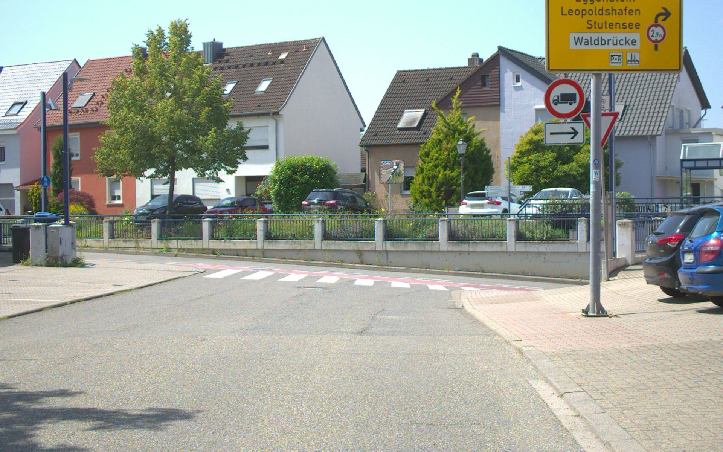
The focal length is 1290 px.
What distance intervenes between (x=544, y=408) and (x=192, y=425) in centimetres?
272

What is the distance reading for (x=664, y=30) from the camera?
18.5m

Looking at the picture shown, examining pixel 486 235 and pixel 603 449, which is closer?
pixel 603 449

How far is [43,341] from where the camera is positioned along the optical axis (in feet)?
51.2

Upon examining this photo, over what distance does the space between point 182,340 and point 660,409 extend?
7166 millimetres

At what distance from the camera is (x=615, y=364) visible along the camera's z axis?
12017 mm

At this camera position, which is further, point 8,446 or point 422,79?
point 422,79

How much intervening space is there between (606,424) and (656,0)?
10.9 meters

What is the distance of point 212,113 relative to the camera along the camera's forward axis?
57359 millimetres

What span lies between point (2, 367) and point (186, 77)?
4308 centimetres

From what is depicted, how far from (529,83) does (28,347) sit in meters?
54.9

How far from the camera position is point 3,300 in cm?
2188

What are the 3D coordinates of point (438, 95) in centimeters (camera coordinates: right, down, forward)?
(450, -704, 7265)

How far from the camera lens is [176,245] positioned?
172ft

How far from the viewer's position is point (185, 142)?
176 feet

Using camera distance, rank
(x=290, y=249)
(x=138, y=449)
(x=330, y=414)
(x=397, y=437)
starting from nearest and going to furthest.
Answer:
(x=138, y=449), (x=397, y=437), (x=330, y=414), (x=290, y=249)

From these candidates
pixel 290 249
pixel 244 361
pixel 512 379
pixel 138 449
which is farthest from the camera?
pixel 290 249

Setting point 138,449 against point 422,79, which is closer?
point 138,449

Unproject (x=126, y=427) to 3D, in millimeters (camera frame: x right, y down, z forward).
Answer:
(-1569, 1382, 8704)

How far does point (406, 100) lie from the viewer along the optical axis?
2894 inches

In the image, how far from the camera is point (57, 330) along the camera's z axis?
17.3 m

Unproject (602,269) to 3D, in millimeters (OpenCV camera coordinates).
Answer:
(8506, 1683, 45055)

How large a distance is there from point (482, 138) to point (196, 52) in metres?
15.8
